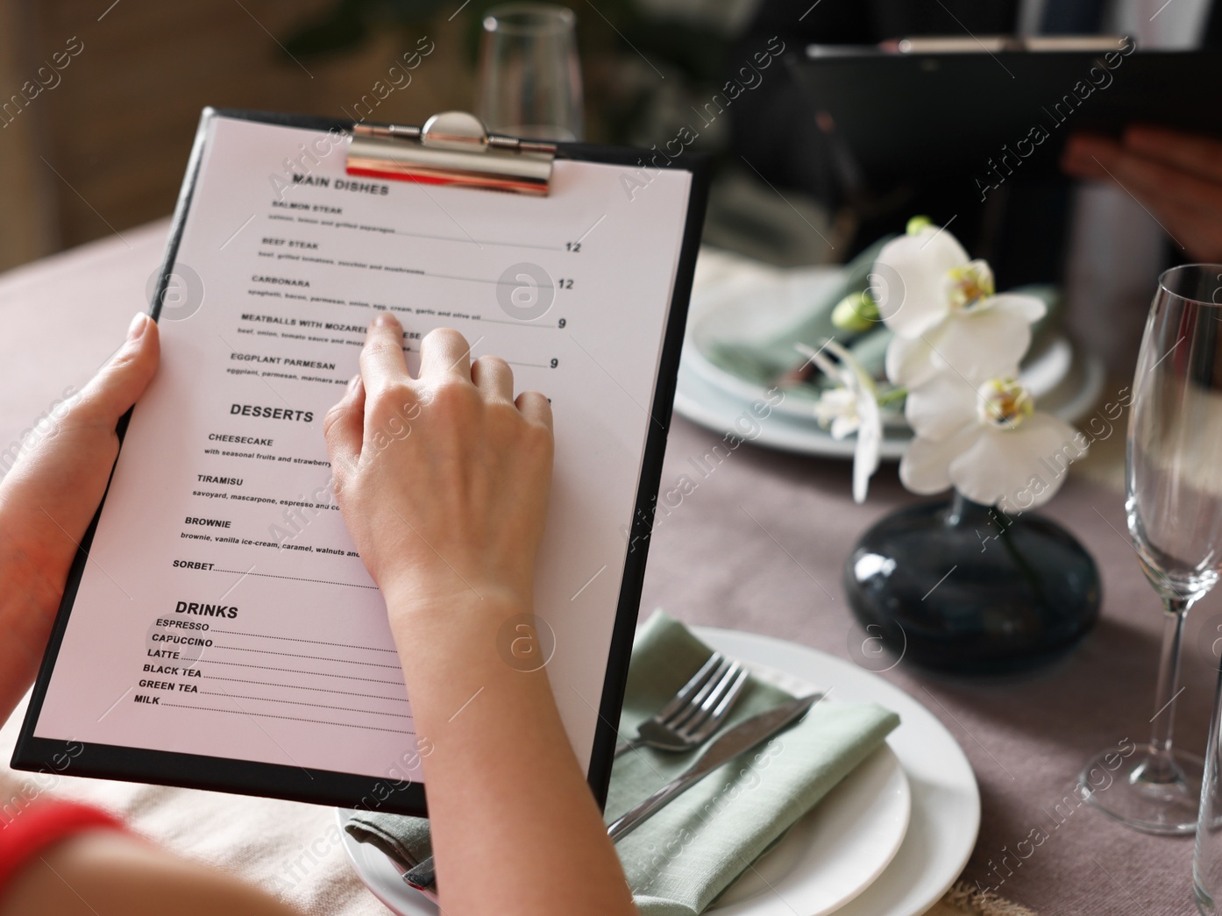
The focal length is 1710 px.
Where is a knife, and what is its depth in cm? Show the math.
Position in the image: (715, 759)
Edge pixels: (609, 834), (817, 694)
Size in the image = √((817 − 609)² + (834 − 694)²) = 251 px
True size ≈ 9.5 cm
Depth = focal length × true size ÷ size in the image = 1710 × 9.5 ÷ 251 = 64.7 cm
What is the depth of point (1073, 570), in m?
0.720
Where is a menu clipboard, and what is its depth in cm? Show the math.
Position in the image: (247, 467)
Edge pixels: (130, 776), (572, 147)
Size in the image = √((572 − 130)² + (776 − 147)²) = 769 px
True size ≈ 28.1 cm
Depth = focal length × true size ÷ size in the image = 1710 × 28.1 ÷ 769 = 62.5 cm
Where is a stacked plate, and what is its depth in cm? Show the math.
Position in the image: (792, 420)
Edge pixels: (684, 344), (1096, 394)
Size in the image = √((1096 − 684)² + (394 − 344)²) = 415 px
True size ≈ 22.8 cm
Depth = focal length × true size ÷ size in the image = 1710 × 22.8 ÷ 415 = 93.9 cm
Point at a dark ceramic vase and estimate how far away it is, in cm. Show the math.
Position in the image: (969, 588)
Edge pixels: (843, 582), (1098, 593)
Size in the image = √((1098 − 843)² + (593 − 582)²) = 255 px
True size ≈ 10.7 cm
Depth = focal length × true size ÷ size in the image = 1710 × 10.7 ÷ 255 = 71.8 cm
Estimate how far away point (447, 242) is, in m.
0.647
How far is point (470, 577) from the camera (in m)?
0.571
